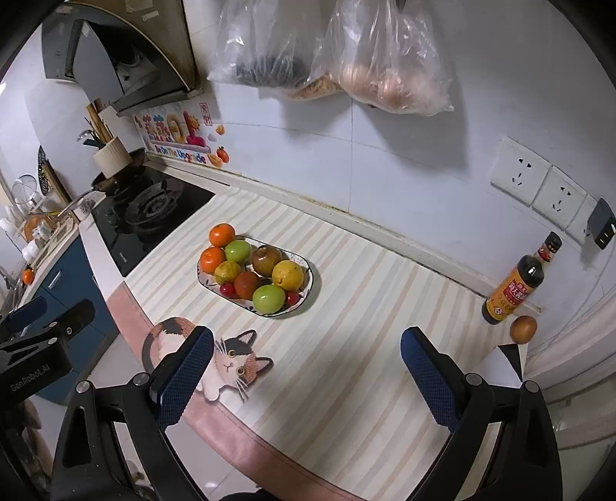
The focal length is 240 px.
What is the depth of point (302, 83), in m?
0.299
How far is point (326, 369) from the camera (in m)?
0.388
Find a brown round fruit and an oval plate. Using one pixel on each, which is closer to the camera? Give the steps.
Brown round fruit: at (246, 282), depth ≈ 44.3 cm
Oval plate: at (206, 280), depth ≈ 49.9 cm
Depths: 44.3 < 49.9
Answer: brown round fruit
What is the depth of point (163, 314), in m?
0.471
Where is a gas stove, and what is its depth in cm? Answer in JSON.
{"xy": [133, 220], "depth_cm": 65.1}
